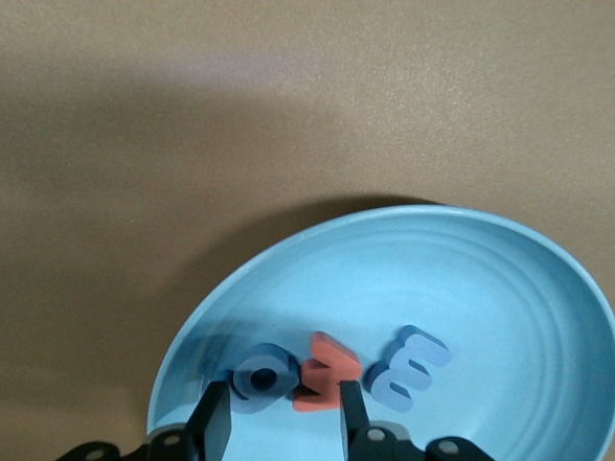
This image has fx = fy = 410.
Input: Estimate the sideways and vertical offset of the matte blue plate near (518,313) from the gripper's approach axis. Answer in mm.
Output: Right: 101 mm / up: 32 mm
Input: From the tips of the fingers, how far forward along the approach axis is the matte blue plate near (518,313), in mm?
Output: Approximately 15 mm
